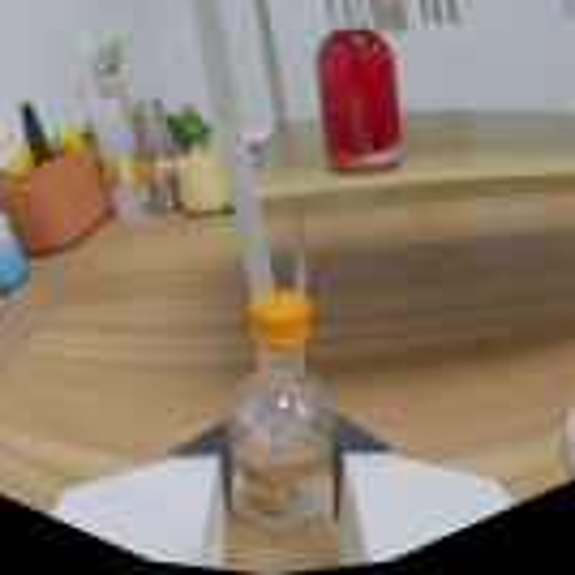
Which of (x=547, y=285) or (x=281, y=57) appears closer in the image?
(x=547, y=285)

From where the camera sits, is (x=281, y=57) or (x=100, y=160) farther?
(x=281, y=57)

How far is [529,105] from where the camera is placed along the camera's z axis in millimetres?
1645

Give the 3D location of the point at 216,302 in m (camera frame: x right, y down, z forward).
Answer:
(-0.072, 0.017, 0.381)

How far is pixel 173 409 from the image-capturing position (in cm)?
26.6

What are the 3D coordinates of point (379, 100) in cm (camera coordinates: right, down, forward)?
(4.2, -8.1, 14.7)

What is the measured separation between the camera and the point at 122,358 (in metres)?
0.32

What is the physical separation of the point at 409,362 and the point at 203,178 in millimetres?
421

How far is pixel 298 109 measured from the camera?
1.81 meters

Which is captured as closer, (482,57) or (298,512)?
(298,512)

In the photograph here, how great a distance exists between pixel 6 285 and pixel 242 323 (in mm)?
396

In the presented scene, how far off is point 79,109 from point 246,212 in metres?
1.27

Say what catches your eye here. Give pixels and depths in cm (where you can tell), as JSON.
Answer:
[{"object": "small clear bottle", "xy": [281, 439]}, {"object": "orange pot", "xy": [57, 199], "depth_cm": 50.3}, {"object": "orange cap", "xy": [281, 319], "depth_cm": 9.4}, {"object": "wooden table", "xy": [456, 336], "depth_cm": 28.7}, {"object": "red bottle", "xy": [358, 96], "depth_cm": 14.6}]

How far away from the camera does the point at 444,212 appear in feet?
1.58

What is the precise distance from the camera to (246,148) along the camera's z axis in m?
0.14

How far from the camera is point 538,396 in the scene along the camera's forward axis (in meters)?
0.22

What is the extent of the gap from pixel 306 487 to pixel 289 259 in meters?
0.34

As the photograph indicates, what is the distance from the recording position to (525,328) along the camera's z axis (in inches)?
10.84
